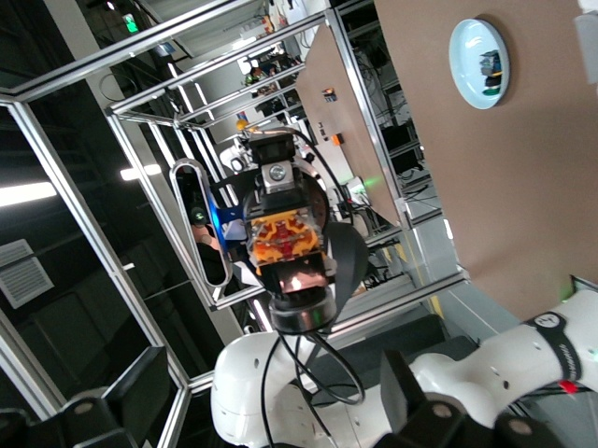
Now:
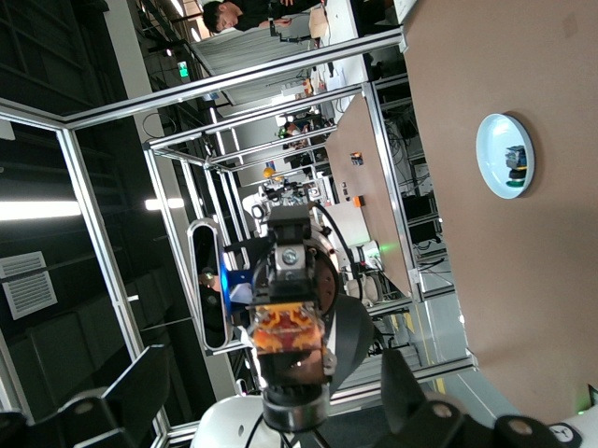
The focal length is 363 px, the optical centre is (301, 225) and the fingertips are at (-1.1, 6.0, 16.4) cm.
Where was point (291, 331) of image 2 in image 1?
[289, 239]
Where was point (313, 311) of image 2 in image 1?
[308, 217]
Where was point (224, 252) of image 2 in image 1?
[211, 191]
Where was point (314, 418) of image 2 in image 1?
[322, 318]
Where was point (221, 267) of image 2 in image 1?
[211, 206]
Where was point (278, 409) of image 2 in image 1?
[287, 314]
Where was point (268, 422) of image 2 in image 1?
[280, 328]
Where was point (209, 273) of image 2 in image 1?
[199, 214]
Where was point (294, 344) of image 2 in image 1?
[294, 252]
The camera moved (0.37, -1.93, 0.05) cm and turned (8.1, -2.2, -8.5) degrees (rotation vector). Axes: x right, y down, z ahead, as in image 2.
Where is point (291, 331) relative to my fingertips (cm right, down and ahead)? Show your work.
Same point in image 1: (289, 239)
Lens distortion: small
Without the rotation = (289, 239) rotated by (-8.1, 2.2, 8.5) degrees = (297, 290)
Shift in y = 290 − 331 = -41 px
Pixels from centre = 290 − 225 = 65 px
Depth = (focal length × move down − pixels from centre × move ahead) ÷ shift = (363 × (-1.93) − 65 × 0.05) ÷ (-41) = (-700.59 − 3.25) ÷ (-41) = -703.84 ÷ (-41) = 17.2 cm
Right of the camera = (x − centre x) × depth ÷ focal length = (291 − 301) × 17.2 ÷ 363 = -0.5 cm
Down from the camera = (y − centre y) × depth ÷ focal length = (331 − 225) × 17.2 ÷ 363 = 5.0 cm
Offset = (right, down, depth) − fingertips = (-0.5, 5.0, 17.2) − (-1.1, 6.0, 16.4) = (0.6, -1.0, 0.8) cm
If I closed now, would that point be between the fingertips? maybe
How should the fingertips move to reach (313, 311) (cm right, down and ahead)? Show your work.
Same point in image 1: (308, 217)
Lens distortion: small
Without the rotation = (308, 217) rotated by (-8.1, 2.2, 8.5) degrees = (319, 271)
Shift in y = 271 − 311 = -40 px
Pixels from centre = 271 − 225 = 46 px
Depth = (focal length × move down − pixels from centre × move ahead) ÷ shift = (363 × (-1.93) − 46 × 0.05) ÷ (-40) = (-700.59 − 2.3) ÷ (-40) = -702.89 ÷ (-40) = 17.6 cm
Right of the camera = (x − centre x) × depth ÷ focal length = (313 − 301) × 17.6 ÷ 363 = 0.6 cm
Down from the camera = (y − centre y) × depth ÷ focal length = (311 − 225) × 17.6 ÷ 363 = 4.2 cm
Offset = (right, down, depth) − fingertips = (0.6, 4.2, 17.6) − (-1.1, 6.0, 16.4) = (1.7, -1.8, 1.2) cm
If I closed now, would that point be between the fingertips? maybe
